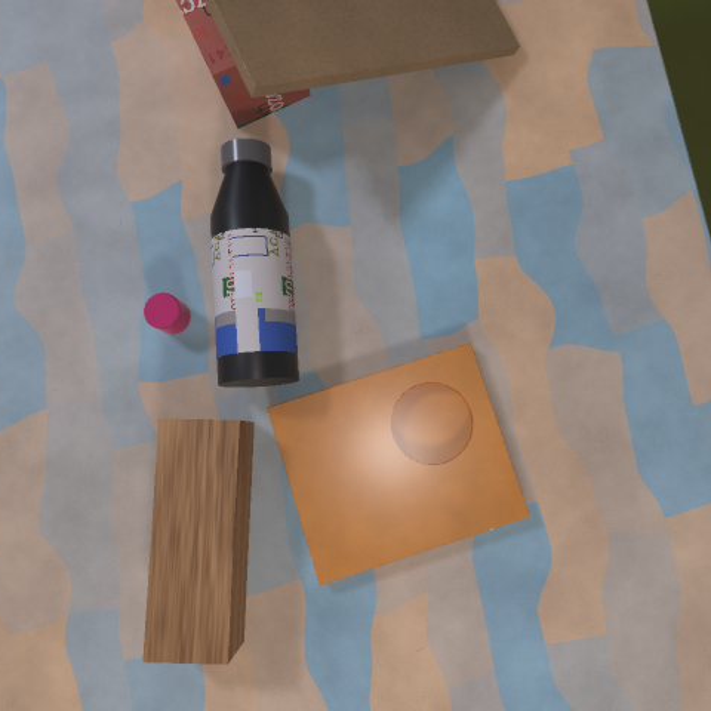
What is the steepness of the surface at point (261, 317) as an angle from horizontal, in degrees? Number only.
19
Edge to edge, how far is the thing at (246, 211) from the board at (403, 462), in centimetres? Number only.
0.9
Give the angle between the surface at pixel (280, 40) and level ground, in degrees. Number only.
25
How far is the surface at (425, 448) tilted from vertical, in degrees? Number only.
90
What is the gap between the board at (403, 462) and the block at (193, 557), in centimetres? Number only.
1.1
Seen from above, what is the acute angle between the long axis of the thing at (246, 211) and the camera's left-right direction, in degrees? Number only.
86
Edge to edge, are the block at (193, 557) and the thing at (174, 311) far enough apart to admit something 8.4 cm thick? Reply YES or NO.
NO
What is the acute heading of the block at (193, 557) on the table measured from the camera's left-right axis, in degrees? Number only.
88
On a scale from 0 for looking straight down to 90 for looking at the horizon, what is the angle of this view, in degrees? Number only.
8
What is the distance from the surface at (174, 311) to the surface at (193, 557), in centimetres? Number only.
14.0
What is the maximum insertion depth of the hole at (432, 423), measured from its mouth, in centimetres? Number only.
0.9
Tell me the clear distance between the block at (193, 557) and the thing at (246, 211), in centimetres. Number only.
2.0
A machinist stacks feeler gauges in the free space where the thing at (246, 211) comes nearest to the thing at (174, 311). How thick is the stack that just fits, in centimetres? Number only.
2.1
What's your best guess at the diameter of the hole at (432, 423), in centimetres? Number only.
4.9
